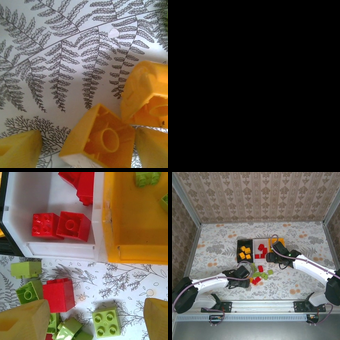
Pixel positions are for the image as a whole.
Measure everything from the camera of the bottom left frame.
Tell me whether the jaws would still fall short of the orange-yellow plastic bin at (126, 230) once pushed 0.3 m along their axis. Nope
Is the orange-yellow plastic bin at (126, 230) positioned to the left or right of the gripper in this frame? Right
